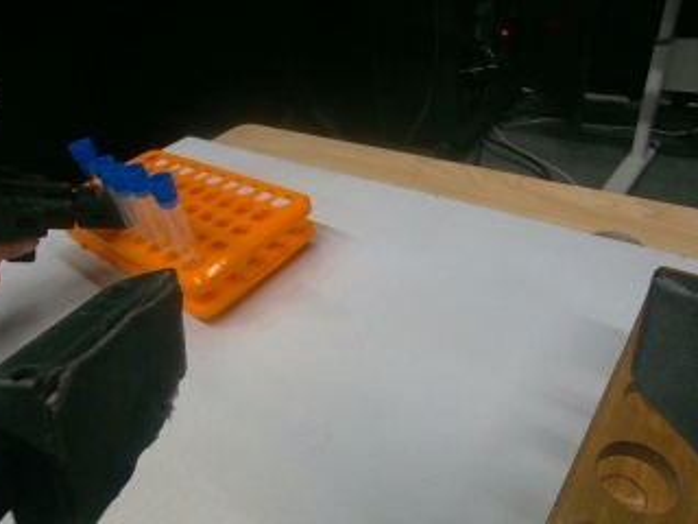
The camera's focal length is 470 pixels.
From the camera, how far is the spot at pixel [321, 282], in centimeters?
about 37.1 cm
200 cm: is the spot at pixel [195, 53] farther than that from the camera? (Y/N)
N
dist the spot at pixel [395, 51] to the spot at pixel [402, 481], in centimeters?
about 145.4 cm
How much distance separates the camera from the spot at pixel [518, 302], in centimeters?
about 32.0 cm
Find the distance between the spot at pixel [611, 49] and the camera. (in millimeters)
about 1745 mm
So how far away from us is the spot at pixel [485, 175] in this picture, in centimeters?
about 49.4 cm
